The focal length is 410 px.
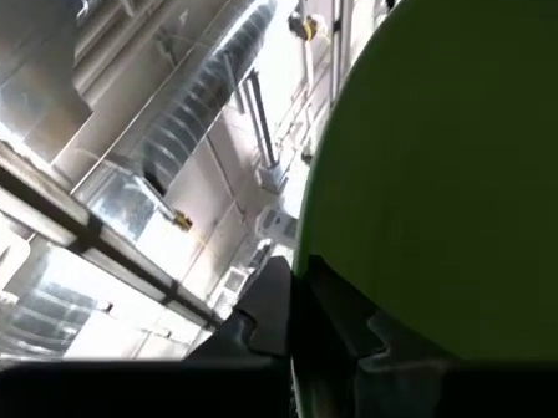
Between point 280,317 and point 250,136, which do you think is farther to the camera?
point 250,136

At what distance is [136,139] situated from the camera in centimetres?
273.5

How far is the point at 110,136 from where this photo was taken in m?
2.725

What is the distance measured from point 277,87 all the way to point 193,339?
2928 millimetres

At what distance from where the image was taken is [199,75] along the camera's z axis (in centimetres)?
306.7

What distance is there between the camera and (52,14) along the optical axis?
1682 mm

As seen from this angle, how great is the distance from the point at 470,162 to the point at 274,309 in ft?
0.311

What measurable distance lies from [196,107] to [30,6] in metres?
1.498

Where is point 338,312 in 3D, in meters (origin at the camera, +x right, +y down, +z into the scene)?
(0.010, 0.018, 0.072)

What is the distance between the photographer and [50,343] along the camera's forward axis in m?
2.204

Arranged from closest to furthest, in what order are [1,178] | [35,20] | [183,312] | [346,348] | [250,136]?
[346,348]
[1,178]
[35,20]
[183,312]
[250,136]

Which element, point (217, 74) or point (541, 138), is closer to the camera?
point (541, 138)

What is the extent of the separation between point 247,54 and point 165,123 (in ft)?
3.700

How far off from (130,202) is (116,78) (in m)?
0.828

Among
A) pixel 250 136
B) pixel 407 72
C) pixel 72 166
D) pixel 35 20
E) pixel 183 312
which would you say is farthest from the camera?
pixel 250 136

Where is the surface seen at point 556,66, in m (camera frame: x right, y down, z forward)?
(0.091, -0.047, 0.135)

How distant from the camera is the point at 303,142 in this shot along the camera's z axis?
544.1 cm

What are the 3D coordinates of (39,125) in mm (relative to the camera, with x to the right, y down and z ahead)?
(-1103, -386, 1787)

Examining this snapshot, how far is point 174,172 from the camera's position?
2.951 m

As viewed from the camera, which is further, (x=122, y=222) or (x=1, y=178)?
(x=122, y=222)

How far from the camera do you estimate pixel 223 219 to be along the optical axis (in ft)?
15.097

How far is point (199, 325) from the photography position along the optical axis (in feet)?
11.903

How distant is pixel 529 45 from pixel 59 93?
210.5cm
